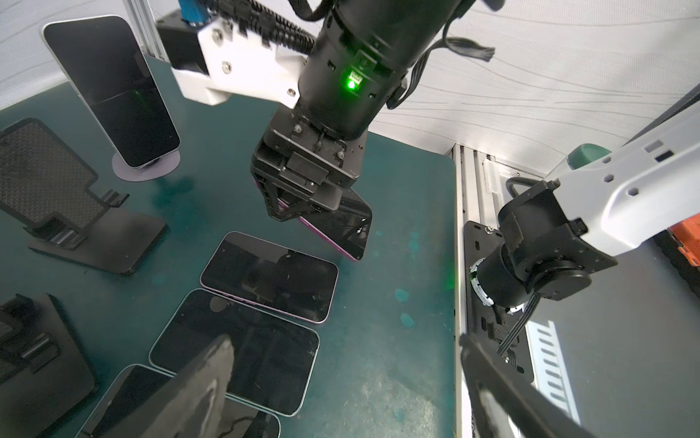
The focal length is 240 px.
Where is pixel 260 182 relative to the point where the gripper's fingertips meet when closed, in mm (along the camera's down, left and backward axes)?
(-70, 62, -88)

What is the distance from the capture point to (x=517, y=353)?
0.935ft

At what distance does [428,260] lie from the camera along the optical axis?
344mm

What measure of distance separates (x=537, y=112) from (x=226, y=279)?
57.0cm

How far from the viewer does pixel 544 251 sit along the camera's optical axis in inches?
8.72

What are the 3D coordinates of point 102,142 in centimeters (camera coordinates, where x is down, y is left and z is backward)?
(-9.5, 36.7, -36.8)

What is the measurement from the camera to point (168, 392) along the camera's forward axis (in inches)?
2.59

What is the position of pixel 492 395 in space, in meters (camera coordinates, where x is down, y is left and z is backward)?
(0.056, -0.047, -0.079)

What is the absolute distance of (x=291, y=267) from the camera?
30.1 centimetres

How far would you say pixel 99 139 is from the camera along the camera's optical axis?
1.213 feet

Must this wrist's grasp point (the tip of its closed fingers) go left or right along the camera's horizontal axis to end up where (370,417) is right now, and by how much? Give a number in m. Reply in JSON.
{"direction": "right", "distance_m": 0.024}

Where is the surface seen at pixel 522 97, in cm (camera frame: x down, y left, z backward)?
(-18.8, -31.8, -43.9)

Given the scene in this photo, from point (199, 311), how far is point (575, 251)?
14.05 inches

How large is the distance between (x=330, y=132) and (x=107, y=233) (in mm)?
300

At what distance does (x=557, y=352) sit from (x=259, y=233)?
0.395 metres

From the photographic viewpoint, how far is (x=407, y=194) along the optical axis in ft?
1.359

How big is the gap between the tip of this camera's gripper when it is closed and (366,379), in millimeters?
189

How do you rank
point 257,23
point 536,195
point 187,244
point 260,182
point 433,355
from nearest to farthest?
1. point 257,23
2. point 260,182
3. point 536,195
4. point 433,355
5. point 187,244

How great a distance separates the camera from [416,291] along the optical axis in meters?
0.313

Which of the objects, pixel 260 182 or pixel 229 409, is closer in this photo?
pixel 260 182

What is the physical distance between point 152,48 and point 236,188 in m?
0.481

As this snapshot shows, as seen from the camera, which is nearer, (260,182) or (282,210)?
(260,182)

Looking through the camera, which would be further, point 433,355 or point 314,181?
point 433,355

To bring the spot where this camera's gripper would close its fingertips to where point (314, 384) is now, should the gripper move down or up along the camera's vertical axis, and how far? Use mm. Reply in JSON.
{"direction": "down", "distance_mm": 107}

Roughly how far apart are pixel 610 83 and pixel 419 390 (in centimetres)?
52.4

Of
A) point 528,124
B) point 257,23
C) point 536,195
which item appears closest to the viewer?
point 257,23

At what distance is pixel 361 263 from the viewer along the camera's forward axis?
0.324 m
